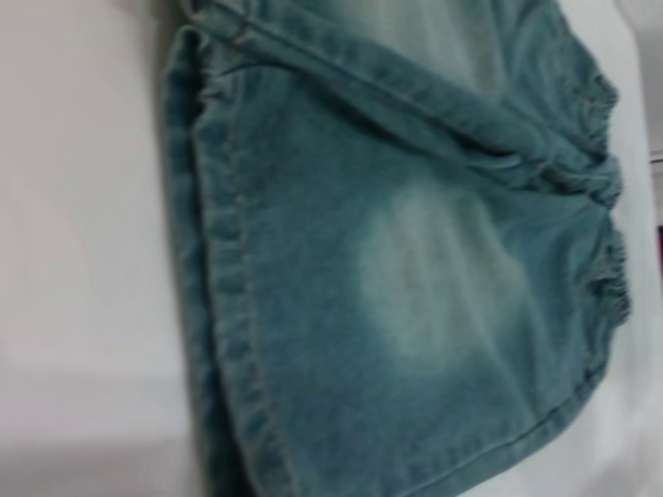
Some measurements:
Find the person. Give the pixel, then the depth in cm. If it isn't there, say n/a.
n/a

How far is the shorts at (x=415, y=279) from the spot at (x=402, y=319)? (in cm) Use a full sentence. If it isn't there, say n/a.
The 3D distance between the shorts at (x=415, y=279) and the spot at (x=402, y=319) comes to 2.4 cm.

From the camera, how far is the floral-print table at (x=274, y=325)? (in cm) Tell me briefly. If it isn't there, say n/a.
n/a

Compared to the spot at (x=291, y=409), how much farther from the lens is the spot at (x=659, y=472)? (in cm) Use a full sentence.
Behind the spot at (x=291, y=409), at a greater camera distance, sits the spot at (x=659, y=472), by 46.9 cm.

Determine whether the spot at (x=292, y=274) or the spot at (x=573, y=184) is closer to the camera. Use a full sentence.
Comparing the spot at (x=292, y=274) and the spot at (x=573, y=184), the smaller distance from the camera belongs to the spot at (x=292, y=274).

